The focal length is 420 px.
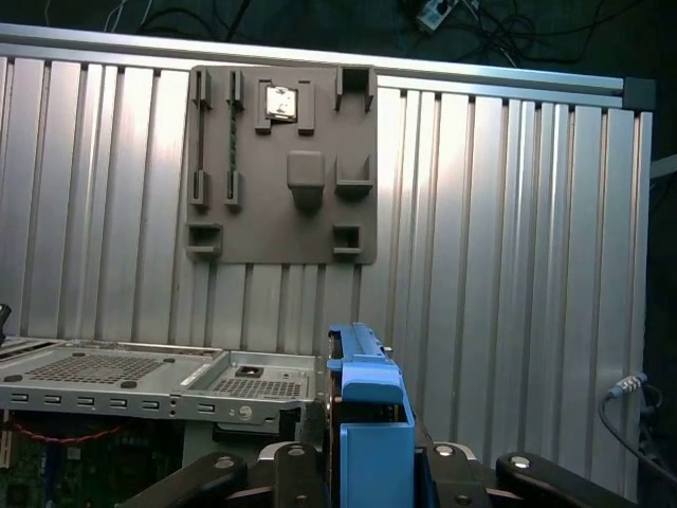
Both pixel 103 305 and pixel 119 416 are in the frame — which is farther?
pixel 103 305

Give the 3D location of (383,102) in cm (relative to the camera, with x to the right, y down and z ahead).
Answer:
(5.1, -18.0, 47.8)

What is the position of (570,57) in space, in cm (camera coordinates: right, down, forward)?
(76.8, -66.8, 136.9)

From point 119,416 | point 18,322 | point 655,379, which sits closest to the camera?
point 119,416

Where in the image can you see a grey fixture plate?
[280,170]

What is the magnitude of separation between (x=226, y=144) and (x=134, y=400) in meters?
0.281

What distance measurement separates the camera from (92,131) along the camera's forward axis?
0.459 metres

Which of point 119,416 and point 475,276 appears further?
point 475,276

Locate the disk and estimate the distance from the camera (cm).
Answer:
[370,424], 11.5 cm

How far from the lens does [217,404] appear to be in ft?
0.940

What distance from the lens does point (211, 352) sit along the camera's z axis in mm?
429

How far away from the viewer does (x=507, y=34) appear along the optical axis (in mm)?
1362

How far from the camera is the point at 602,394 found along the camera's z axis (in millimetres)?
478

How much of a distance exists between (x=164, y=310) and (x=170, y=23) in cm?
123.6

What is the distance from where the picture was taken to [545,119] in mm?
485

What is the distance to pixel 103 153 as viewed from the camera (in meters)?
0.459

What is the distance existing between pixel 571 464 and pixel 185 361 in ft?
1.445

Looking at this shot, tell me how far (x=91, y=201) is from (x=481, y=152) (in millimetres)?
443

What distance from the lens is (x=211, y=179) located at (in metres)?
0.453
